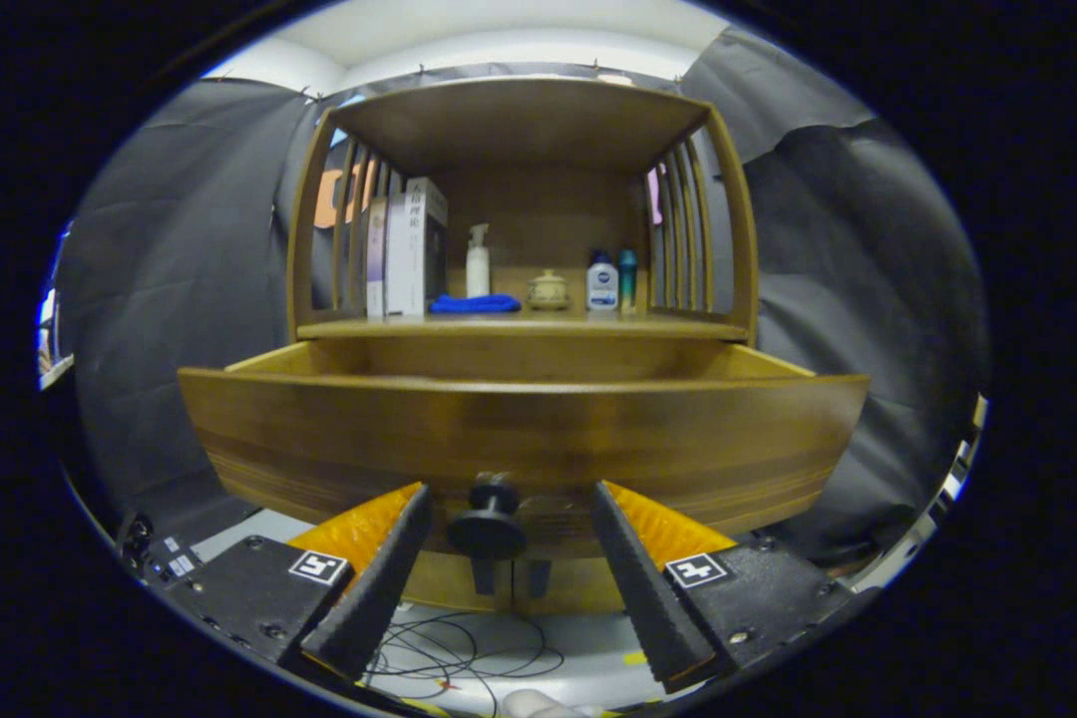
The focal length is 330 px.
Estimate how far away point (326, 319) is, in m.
0.394
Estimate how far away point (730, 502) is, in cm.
16.1
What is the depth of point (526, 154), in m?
0.504
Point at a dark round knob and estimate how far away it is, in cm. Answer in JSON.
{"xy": [486, 535], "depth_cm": 13.5}
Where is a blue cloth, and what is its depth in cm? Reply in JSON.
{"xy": [495, 302], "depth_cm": 51.3}
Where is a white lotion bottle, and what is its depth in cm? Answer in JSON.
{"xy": [477, 252], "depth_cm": 58.6}
